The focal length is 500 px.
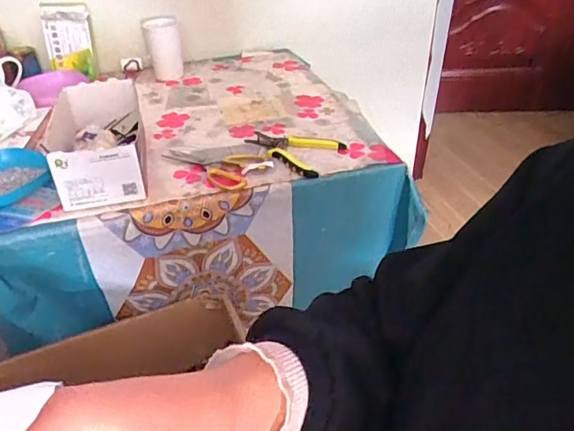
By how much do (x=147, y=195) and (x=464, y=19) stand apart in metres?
1.59

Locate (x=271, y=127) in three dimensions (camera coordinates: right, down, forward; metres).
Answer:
(-0.029, -0.162, 0.916)

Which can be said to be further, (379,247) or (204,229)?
(379,247)

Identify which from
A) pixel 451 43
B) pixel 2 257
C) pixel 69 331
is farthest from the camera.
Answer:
pixel 451 43

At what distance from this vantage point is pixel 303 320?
0.33 metres

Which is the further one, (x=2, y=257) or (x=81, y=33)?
(x=81, y=33)

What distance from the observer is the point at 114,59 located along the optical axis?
111.0cm

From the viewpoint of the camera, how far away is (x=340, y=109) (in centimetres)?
97.6

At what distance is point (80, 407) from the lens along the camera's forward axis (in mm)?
203

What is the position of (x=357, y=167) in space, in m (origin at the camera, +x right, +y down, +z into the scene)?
(0.115, -0.079, 0.820)

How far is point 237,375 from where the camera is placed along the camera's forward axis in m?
0.26

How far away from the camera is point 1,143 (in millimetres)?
840

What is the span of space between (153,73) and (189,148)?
0.34 metres

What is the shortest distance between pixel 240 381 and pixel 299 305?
0.66 meters

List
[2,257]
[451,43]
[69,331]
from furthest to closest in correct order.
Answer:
[451,43]
[69,331]
[2,257]

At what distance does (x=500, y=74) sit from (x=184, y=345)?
5.718 ft

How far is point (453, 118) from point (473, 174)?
0.34m

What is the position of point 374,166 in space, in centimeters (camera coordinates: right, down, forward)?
(14.1, -7.9, 81.2)

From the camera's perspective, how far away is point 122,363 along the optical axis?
0.85 m

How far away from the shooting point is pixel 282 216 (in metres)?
0.81

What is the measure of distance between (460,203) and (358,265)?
0.78 m

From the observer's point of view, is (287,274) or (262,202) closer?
(262,202)

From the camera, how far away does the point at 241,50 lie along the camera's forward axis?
50.78 inches
